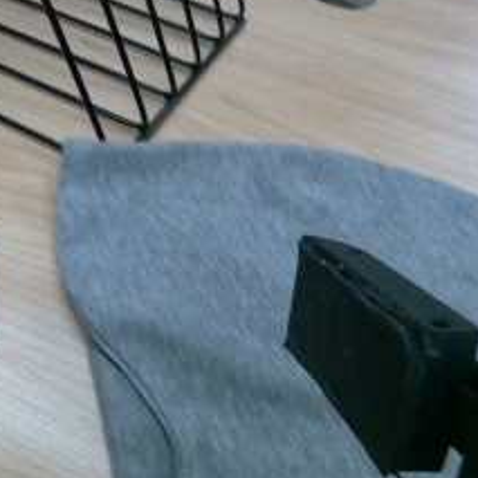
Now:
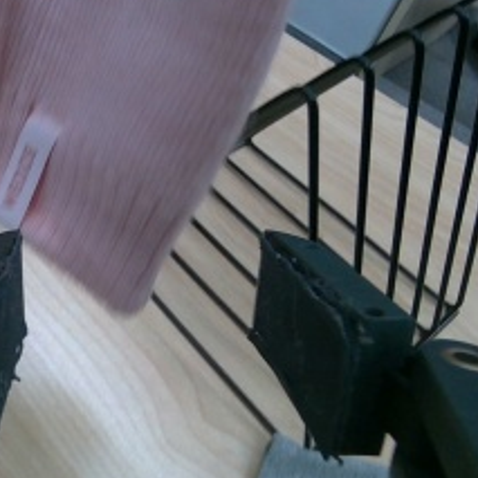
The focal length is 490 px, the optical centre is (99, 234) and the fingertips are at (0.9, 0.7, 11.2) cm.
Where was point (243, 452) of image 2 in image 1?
[45, 182]
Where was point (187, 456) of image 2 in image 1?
out of view
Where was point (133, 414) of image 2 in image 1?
out of view
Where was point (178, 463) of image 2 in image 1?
out of view
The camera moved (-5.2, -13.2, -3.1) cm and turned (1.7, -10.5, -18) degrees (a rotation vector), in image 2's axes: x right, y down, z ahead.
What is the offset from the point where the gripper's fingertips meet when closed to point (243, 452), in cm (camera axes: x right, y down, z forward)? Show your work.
Same point in image 1: (45, 182)
Lens distortion: small
With the camera's turn undone = (45, 182) rotated by (-1.7, 10.5, 18) degrees = (150, 196)
Disparity in y = 196 - 452 = -256 px
Pixels from centre = 196 - 234 = -38 px
Depth = (focal length * move down - pixels from centre * move ahead) / disparity = (490 * (-13.2) - (-38) * (-3.1)) / (-256) = (-6468 - 117.8) / (-256) = -6585.8 / (-256) = 25.7 cm
Right of the camera = (x - centre x) * depth / focal length = (243 - 99) * 25.7 / 490 = 7.6 cm
Down from the camera = (y - centre y) * depth / focal length = (452 - 234) * 25.7 / 490 = 11.4 cm
Offset = (right, down, depth) - fingertips = (7.6, 11.4, 25.7) - (0.9, 0.7, 11.2) = (6.7, 10.7, 14.5) cm
Is that point where the fingertips would close? no
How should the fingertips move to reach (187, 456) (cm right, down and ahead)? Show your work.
Same point in image 1: out of view, so can't triangulate
Estimated depth ~ 25.4 cm
Right of the camera = (x - centre x) * depth / focal length = (187 - 99) * 25.4 / 490 = 4.6 cm
Down from the camera = (y - centre y) * depth / focal length = (456 - 234) * 25.4 / 490 = 11.5 cm
Offset = (right, down, depth) - fingertips = (4.6, 11.5, 25.4) - (0.9, 0.7, 11.2) = (3.7, 10.8, 14.2) cm
Is that point where the fingertips would close? no
